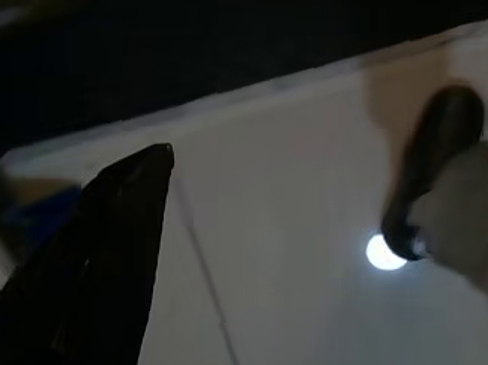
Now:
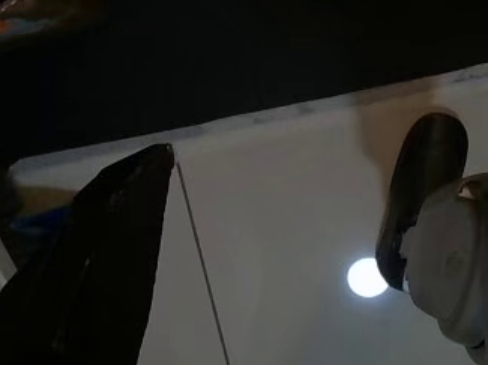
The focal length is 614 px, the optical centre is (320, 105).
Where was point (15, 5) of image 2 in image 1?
out of view
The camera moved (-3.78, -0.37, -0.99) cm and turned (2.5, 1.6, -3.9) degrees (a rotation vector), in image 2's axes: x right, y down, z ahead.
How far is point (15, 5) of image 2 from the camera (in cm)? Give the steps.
In image 1: out of view, so can't triangulate
Depth by eye ≈ 50.2 cm
